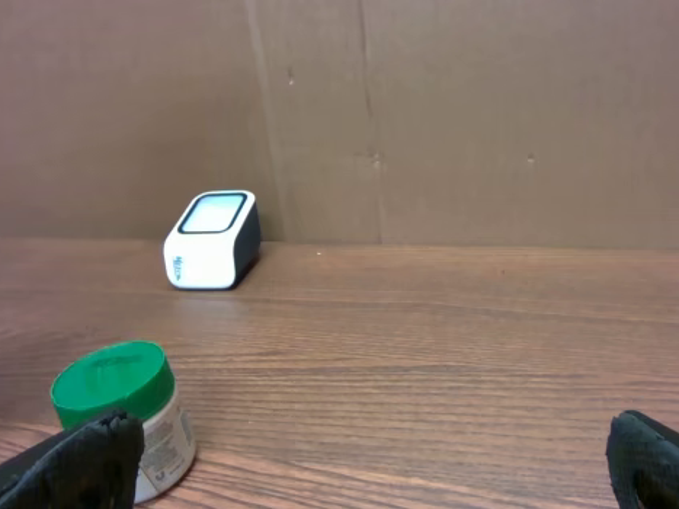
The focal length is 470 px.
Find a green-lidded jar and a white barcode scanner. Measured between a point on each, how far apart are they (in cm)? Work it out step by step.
Green-lidded jar: pixel (118, 378), depth ≈ 28.6 cm
White barcode scanner: pixel (215, 237), depth ≈ 55.2 cm
Offset in the image plane ≈ 10.4 cm
Depth offset = 55.2 - 28.6 = 26.6 cm
Total distance = √(offset in the image plane² + depth offset²) = √(10.4² + 26.6²) = 28.6 cm
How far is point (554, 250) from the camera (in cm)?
59.8
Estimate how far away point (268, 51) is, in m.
0.587
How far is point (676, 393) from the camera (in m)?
0.355
